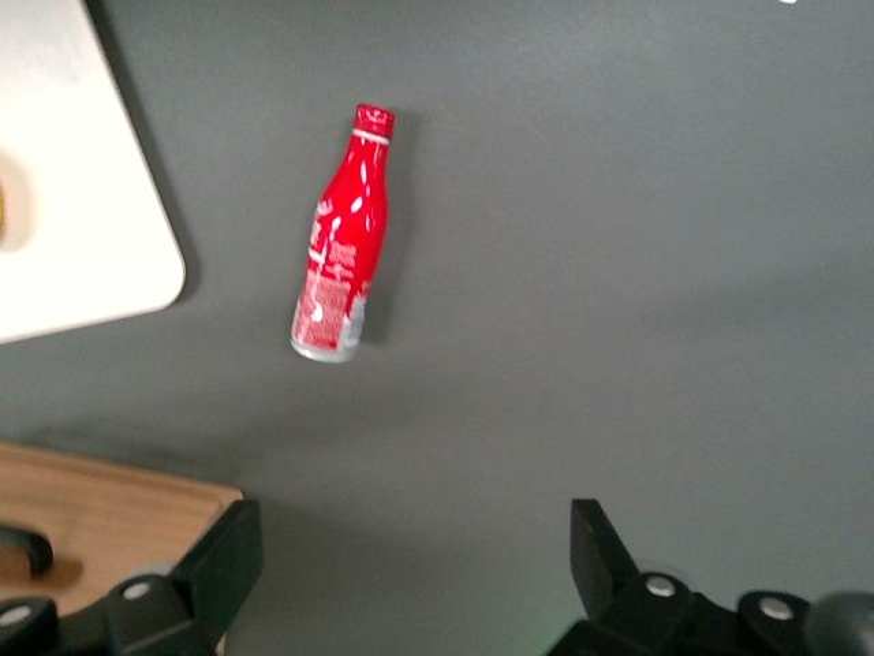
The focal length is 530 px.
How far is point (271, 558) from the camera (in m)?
0.520
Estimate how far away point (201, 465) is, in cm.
48.5
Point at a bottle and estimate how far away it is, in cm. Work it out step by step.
Position in the image: (350, 219)
Edge pixels: (319, 359), (375, 107)
Span in the image = sqrt((375 - 319)^2 + (359 - 107)^2) = 258 px
Actual span ≈ 18.5 cm
Depth = focal length * actual span / span in the image = 530 * 18.5 / 258 = 38.0 cm
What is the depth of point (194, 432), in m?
0.474
